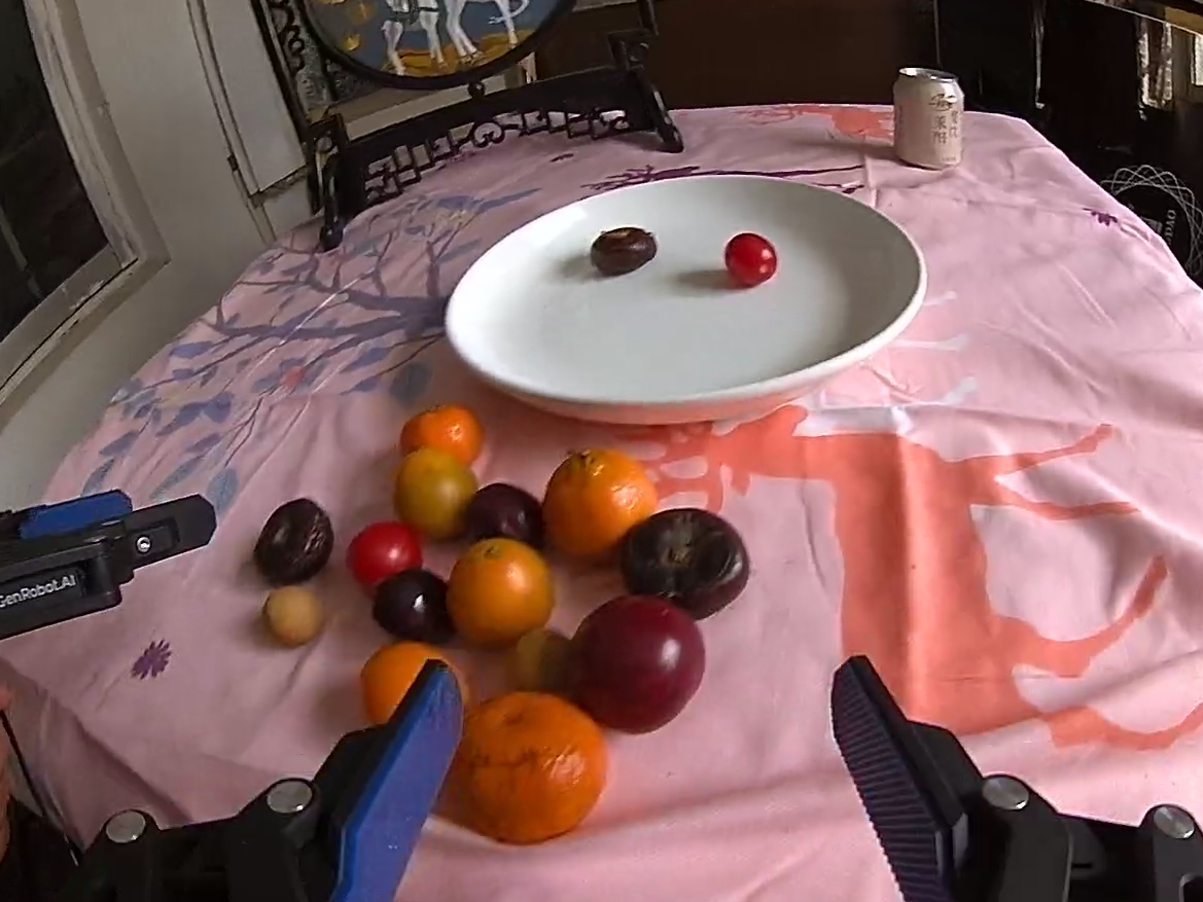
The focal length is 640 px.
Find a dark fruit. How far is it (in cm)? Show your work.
Location: (685, 554)
Edges: (626, 535), (746, 582)
Size in the image = sqrt((746 - 626)^2 + (582 - 535)^2) = 129 px
Physical size ≈ 4.2 cm
Distance = focal length * physical size / size in the image = 640 * 4.2 / 129 = 20.8 cm
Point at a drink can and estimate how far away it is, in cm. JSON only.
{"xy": [925, 96], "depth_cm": 42.6}
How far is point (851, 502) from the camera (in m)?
0.231
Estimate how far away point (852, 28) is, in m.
0.918
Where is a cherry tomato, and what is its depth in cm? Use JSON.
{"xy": [382, 550], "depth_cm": 22.0}
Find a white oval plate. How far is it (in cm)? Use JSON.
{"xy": [662, 341], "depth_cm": 31.4}
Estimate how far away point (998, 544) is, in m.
0.205
